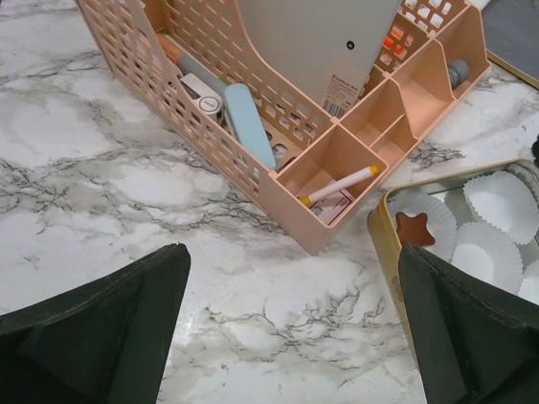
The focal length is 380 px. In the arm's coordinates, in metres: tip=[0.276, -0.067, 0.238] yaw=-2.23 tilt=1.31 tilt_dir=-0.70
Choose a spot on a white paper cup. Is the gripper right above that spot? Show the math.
White paper cup: at (485, 254)
Going straight down, the gripper lands at: (270, 326)
Gap right in the picture ≈ 0.225 m
Gap up in the picture ≈ 0.075 m
Picture right, in the arm's axes = (cos(yaw), sin(yaw)) = (cos(-2.23), sin(-2.23)) = (-0.612, -0.790)
Picture up, in the arm's axes = (-sin(yaw), cos(yaw)) = (0.790, -0.612)
Move = gap right * picture right + gap up * picture up = 0.225 * (-0.612, -0.790) + 0.075 * (0.790, -0.612) = (-0.078, -0.224) m
Target = tip + move = (0.276, -0.067) + (-0.078, -0.224) = (0.198, -0.291) m
Distance to move = sqrt((-0.078)^2 + (-0.224)^2) = 0.237 m
Lined up (within 0.02 m)? 0.237 >= 0.02, so no
